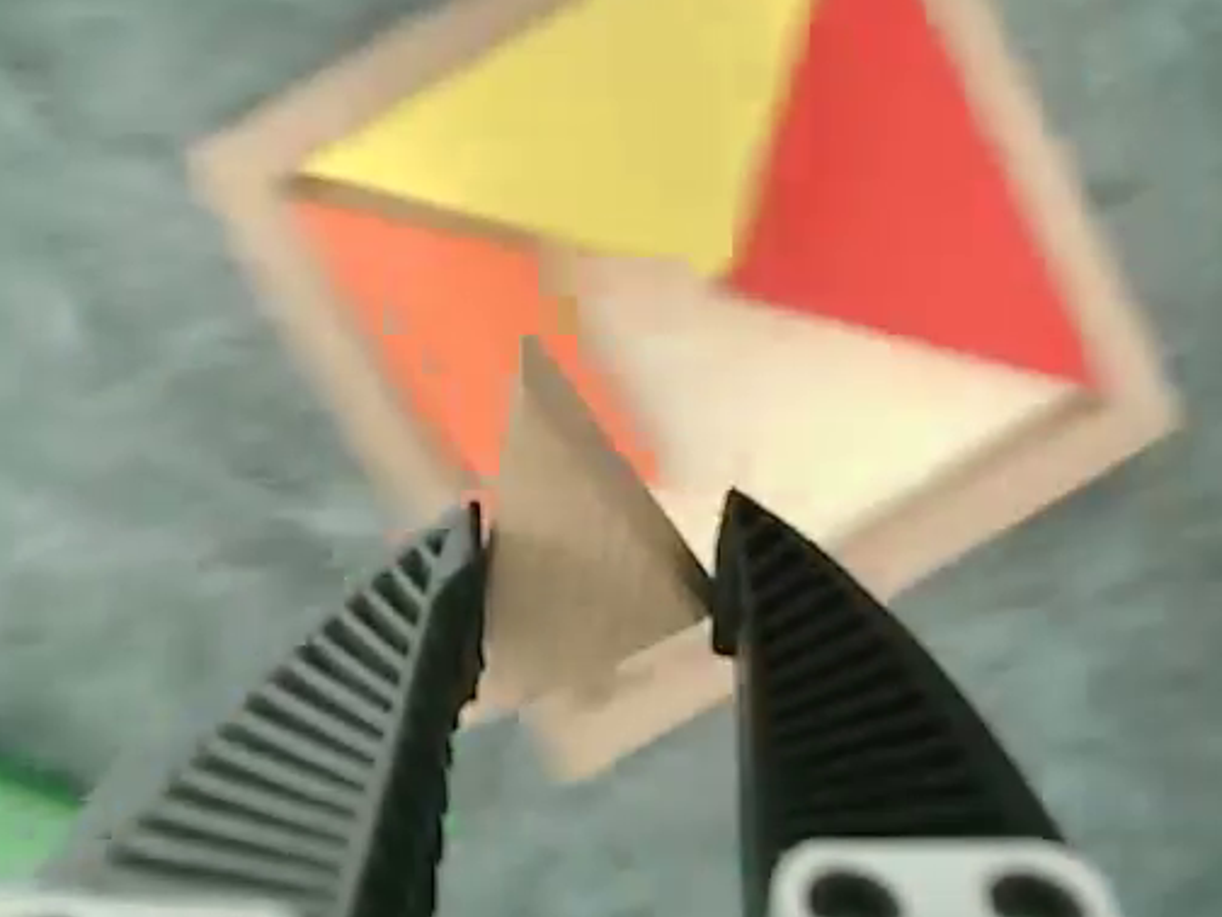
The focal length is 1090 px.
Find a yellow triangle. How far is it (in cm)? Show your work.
Pixel: (607, 132)
Edge pixels: (570, 4), (726, 266)
Apparent size = sqrt((726 - 570)^2 + (266 - 4)^2) = 305 px
Actual size: about 4.6 cm
Depth = focal length * actual size / apparent size = 1090 * 4.6 / 305 = 16.4 cm
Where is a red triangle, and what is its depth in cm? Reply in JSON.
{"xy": [893, 229], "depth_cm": 17.5}
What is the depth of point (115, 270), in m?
0.175
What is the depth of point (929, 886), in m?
0.073
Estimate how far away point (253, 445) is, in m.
0.181
